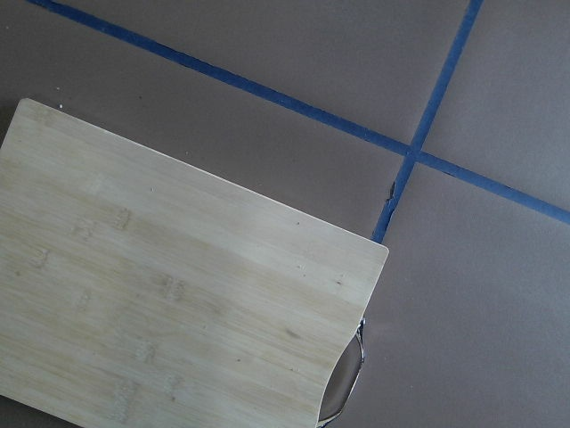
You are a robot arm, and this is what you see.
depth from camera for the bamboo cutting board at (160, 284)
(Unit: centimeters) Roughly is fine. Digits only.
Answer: 35
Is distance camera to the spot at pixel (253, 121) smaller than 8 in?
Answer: No
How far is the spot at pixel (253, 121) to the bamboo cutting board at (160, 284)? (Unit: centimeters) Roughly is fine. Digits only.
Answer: 16
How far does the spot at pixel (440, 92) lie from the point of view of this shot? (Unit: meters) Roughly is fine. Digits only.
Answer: 0.37
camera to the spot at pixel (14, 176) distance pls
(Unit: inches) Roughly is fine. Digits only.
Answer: 14
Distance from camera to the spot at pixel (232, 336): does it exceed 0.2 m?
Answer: Yes
